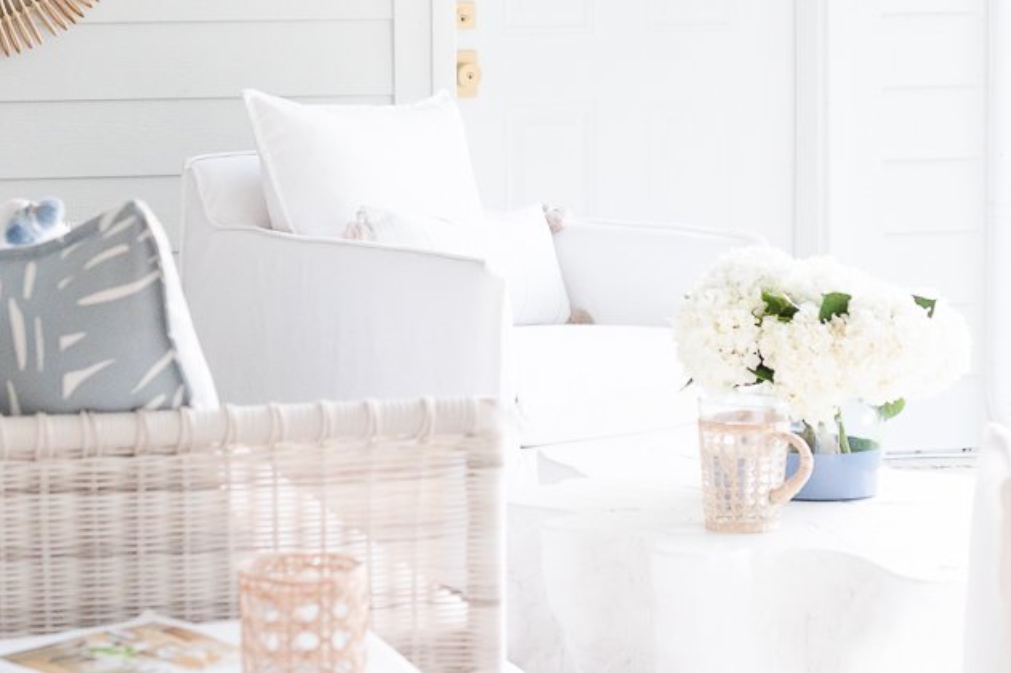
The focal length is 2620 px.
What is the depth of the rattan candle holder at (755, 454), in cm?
354.5
